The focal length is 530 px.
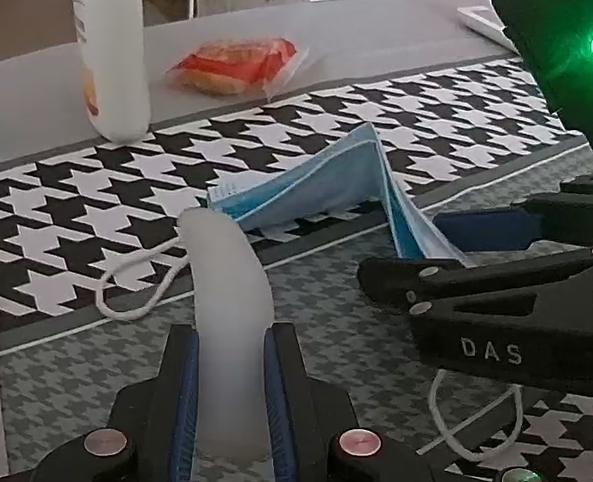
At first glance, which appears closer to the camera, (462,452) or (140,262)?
(462,452)

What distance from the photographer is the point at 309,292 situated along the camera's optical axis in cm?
22.9

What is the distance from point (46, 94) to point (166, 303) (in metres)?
0.21

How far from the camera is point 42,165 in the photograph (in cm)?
27.6

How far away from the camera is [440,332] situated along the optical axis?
14.5 cm

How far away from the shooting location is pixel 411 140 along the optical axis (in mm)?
322

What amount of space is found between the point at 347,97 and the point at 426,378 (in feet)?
0.71

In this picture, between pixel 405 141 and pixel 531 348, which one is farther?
pixel 405 141

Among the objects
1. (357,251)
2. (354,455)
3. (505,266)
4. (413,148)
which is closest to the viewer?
(354,455)

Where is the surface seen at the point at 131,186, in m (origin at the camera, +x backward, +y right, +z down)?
(-0.269, -0.086, -0.028)

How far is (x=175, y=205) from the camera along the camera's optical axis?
26.1cm

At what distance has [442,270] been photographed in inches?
6.96

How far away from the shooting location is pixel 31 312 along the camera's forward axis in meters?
0.20

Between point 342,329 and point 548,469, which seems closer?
point 548,469

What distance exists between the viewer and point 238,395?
116mm

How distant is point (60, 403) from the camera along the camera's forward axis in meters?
0.18

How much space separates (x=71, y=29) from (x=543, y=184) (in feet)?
8.18

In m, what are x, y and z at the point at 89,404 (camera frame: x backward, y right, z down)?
(-0.178, -0.074, 0.061)

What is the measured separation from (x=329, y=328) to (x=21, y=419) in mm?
125

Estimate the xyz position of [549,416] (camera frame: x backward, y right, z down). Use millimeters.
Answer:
(-189, 102, 71)

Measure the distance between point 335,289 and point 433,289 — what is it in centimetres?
6.9

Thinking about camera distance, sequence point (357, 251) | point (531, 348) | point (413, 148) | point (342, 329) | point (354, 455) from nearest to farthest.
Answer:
point (354, 455), point (531, 348), point (342, 329), point (357, 251), point (413, 148)
